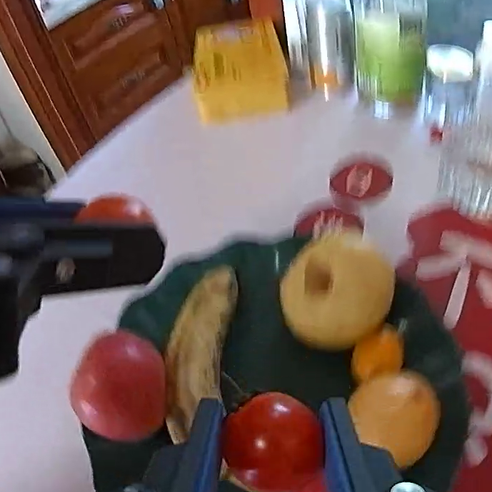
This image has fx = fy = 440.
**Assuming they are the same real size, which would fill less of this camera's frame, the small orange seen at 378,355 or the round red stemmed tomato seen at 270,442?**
The small orange.

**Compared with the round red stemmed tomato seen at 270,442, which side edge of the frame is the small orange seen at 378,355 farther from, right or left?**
Left.

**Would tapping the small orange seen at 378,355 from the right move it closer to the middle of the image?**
Yes.

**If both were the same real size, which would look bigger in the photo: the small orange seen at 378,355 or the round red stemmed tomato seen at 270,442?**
The round red stemmed tomato.

